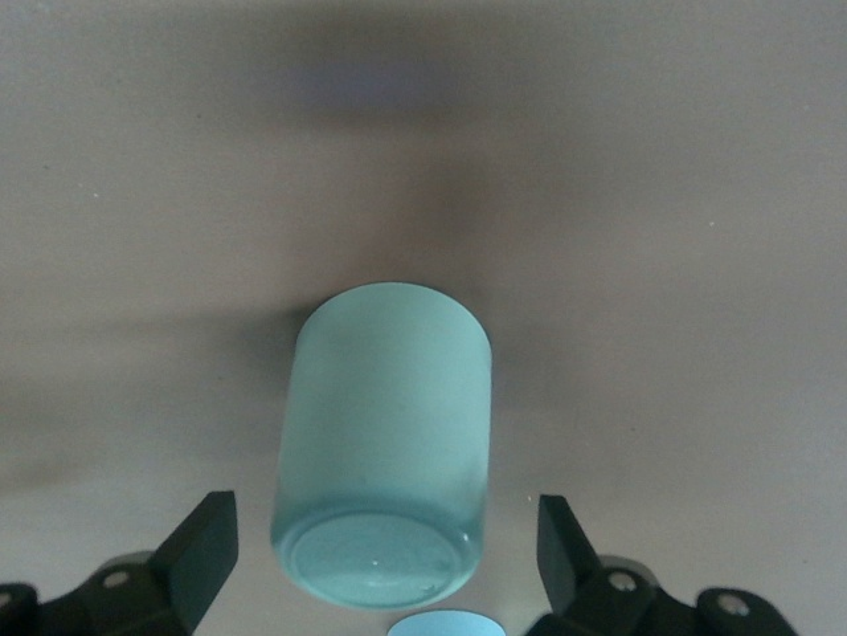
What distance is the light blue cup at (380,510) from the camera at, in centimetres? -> 12.1 centimetres
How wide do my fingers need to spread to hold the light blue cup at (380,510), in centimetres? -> 6.0 centimetres
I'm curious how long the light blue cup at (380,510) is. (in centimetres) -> 10.0 centimetres
